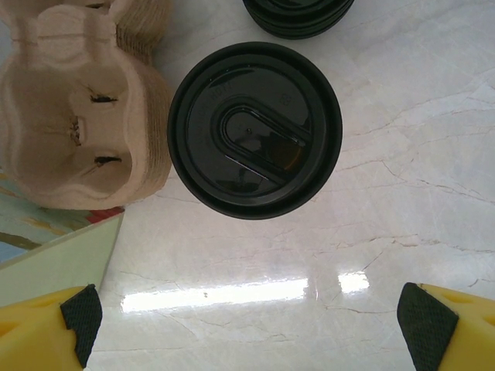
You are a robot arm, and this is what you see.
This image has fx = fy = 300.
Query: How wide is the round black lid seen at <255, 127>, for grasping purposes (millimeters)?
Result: Roughly 86 mm
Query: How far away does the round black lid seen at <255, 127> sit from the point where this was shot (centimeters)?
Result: Roughly 14.5 cm
